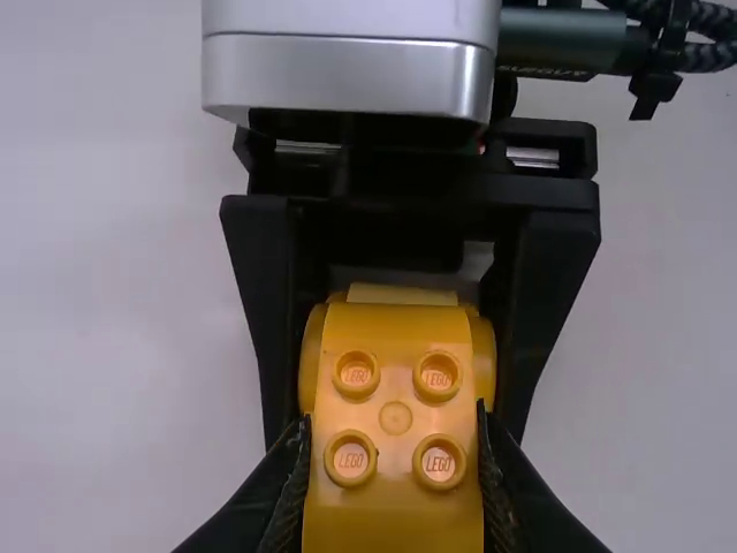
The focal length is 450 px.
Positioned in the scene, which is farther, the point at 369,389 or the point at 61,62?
the point at 61,62

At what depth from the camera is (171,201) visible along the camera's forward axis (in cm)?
20.3

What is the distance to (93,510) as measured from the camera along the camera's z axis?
0.131m

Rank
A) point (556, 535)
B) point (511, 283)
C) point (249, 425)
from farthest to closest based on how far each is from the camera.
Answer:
point (249, 425) > point (511, 283) > point (556, 535)

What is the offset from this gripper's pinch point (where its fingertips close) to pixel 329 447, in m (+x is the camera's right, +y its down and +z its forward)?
(-0.010, -0.003, -0.010)

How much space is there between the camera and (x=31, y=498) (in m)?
0.133

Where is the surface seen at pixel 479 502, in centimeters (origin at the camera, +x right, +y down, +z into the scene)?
(1.8, 4.0, 8.1)

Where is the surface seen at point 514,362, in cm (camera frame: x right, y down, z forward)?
(3.5, 2.1, 11.7)

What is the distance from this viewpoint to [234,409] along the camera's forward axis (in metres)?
0.149

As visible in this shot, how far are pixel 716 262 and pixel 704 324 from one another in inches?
1.33

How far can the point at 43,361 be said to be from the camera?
15.8cm

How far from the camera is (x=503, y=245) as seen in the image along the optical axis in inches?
4.89

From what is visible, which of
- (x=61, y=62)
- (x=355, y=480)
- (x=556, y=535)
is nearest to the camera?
(x=556, y=535)

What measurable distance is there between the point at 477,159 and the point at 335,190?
0.123ft

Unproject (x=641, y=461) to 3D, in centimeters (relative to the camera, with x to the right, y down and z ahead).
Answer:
(8.3, 5.7, 14.0)

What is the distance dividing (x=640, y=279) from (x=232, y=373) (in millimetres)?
161

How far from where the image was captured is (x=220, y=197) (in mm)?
204

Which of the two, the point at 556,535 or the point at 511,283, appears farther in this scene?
the point at 511,283

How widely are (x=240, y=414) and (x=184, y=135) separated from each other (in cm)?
15.4

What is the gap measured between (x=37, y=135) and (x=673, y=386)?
309 mm

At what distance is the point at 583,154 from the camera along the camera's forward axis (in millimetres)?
119

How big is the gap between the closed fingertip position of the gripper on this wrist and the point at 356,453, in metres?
0.010

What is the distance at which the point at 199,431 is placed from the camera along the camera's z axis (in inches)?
5.69

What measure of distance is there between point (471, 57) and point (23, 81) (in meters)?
0.306

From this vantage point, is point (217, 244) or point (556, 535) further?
point (217, 244)

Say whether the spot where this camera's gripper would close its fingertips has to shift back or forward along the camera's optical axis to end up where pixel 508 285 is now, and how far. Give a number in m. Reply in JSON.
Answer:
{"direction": "forward", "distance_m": 0.019}

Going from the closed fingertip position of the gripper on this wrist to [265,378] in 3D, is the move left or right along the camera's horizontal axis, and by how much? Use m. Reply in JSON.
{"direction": "left", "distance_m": 0.031}
